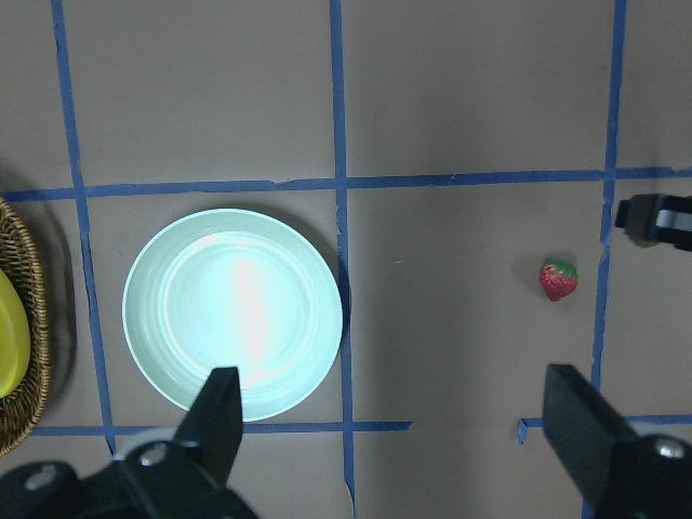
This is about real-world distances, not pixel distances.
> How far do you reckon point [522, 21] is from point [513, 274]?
22cm
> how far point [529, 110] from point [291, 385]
32cm
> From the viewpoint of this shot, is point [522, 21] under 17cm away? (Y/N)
N
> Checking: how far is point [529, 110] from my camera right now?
43cm
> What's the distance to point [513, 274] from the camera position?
46cm
